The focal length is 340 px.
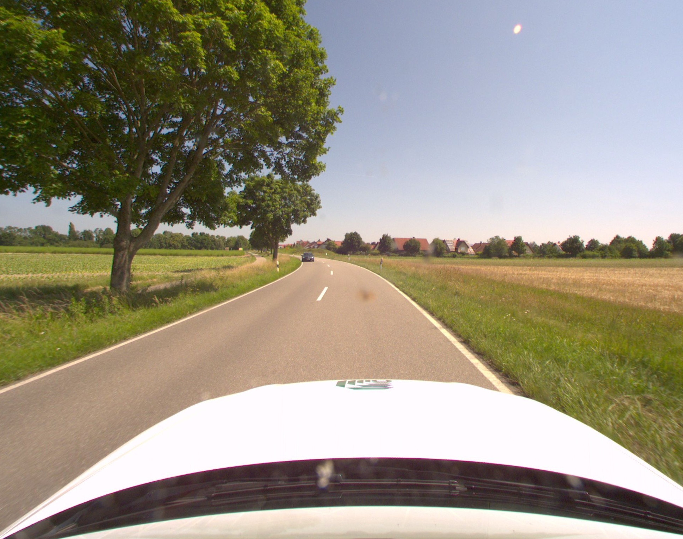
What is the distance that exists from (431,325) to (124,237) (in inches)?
392

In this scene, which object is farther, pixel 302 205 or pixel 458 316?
pixel 302 205

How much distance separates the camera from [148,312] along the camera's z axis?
26.8 feet

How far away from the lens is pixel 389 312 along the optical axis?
828 centimetres

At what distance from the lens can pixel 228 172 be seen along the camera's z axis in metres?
15.3

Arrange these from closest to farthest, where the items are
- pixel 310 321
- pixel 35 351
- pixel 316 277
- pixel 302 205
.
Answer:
pixel 35 351
pixel 310 321
pixel 316 277
pixel 302 205

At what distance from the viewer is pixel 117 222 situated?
12.7 metres

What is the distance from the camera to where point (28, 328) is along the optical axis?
7084 mm

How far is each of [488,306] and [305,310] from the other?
15.1 feet

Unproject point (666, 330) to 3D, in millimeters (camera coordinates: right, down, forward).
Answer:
(6165, 1145, 6218)

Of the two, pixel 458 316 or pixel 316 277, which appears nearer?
pixel 458 316

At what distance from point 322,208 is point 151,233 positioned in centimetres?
3023

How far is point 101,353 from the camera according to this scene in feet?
18.6

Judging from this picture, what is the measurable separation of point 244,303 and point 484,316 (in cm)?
698

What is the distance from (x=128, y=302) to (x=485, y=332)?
970 centimetres

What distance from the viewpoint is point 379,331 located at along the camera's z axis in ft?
21.8

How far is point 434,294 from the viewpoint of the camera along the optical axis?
1064cm

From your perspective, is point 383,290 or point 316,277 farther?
point 316,277

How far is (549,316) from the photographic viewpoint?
7.90m

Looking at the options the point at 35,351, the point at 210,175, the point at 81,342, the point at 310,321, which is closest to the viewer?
the point at 35,351

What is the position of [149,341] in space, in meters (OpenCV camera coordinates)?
(-3.39, 1.25, 6.34)

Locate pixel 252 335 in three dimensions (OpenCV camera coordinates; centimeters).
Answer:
(-163, 119, 648)

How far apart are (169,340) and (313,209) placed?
117 feet
